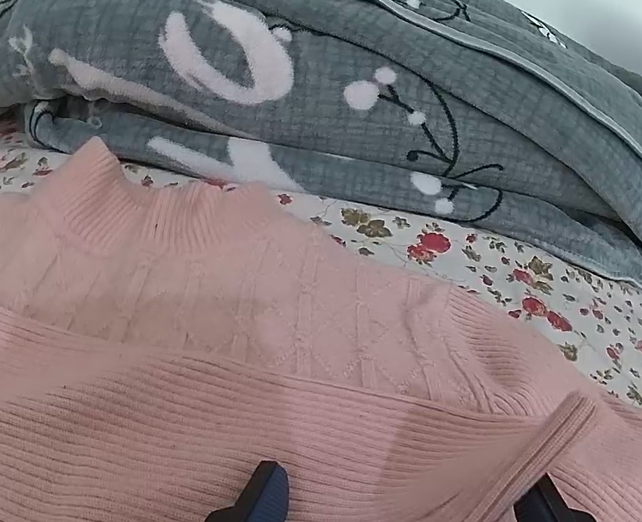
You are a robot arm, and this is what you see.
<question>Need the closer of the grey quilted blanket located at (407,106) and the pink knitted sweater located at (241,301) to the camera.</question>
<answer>the pink knitted sweater</answer>
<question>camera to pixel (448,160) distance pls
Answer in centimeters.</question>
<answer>~29.4 centimeters</answer>
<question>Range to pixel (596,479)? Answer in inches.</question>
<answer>~5.0 inches</answer>
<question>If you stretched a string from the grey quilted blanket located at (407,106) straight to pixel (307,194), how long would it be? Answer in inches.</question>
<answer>~3.5 inches</answer>
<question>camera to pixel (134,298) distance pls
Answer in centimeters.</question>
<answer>~16.7 centimeters</answer>
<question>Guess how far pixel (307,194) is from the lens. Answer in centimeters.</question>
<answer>~28.5 centimeters</answer>
